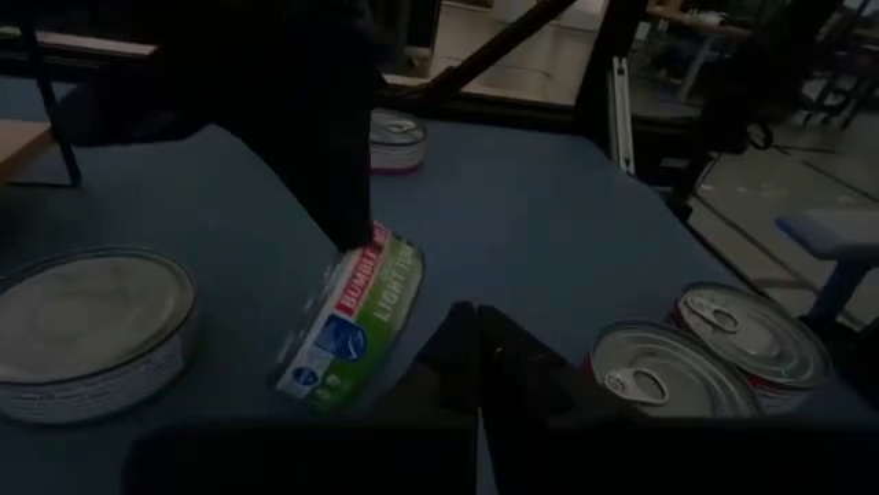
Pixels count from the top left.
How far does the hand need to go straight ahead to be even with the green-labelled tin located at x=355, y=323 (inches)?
2.0
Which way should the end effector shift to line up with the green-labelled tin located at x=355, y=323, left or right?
left
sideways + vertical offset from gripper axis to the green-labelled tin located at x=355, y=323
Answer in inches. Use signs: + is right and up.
(-1.7, -1.0)
